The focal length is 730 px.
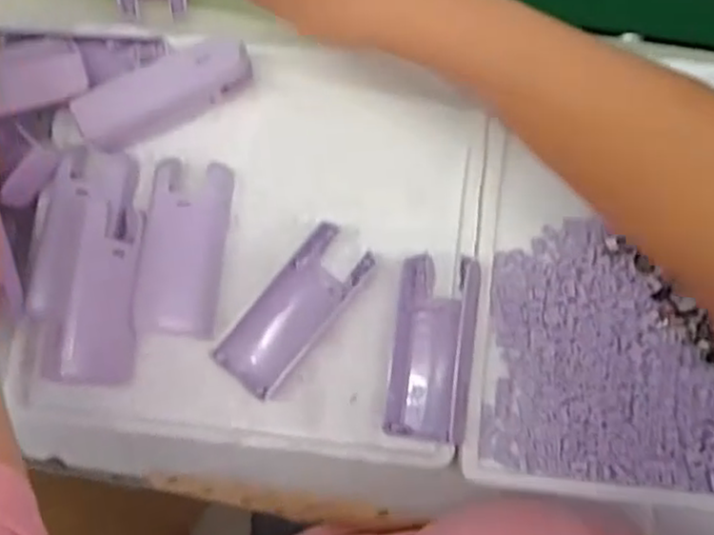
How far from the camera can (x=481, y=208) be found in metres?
0.453

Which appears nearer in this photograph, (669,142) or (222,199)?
(669,142)

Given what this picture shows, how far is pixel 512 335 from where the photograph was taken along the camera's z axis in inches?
17.54

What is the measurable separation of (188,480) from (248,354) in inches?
3.71

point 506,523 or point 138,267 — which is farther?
point 138,267

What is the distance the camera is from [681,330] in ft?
1.447

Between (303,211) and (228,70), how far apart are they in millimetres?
96

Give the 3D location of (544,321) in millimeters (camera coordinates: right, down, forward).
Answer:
(113, 33, 441)

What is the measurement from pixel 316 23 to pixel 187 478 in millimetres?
284

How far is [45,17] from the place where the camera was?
47.1 centimetres

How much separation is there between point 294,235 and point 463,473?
0.177m

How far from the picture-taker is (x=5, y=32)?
0.445 m

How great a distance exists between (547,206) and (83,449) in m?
0.329

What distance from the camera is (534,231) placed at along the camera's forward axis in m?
0.456

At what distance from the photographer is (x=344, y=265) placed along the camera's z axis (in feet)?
1.502

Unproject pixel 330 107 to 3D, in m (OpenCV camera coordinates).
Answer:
(-0.017, -0.102, 0.461)

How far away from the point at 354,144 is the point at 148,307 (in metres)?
0.163

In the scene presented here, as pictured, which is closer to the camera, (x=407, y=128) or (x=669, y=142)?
(x=669, y=142)

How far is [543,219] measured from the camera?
1.501 feet

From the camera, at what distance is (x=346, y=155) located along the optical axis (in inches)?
18.12

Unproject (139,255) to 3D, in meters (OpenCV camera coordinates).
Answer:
(-0.131, -0.007, 0.439)
